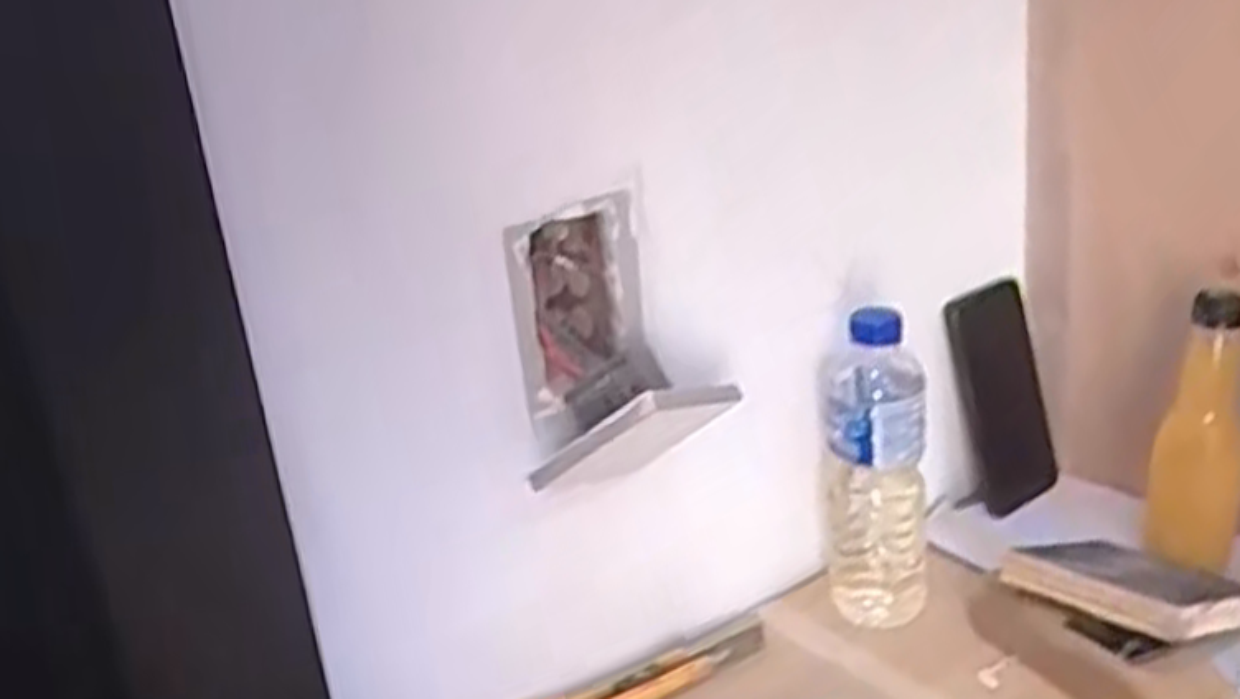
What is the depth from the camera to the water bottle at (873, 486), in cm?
82.6
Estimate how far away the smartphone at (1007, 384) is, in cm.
98.4
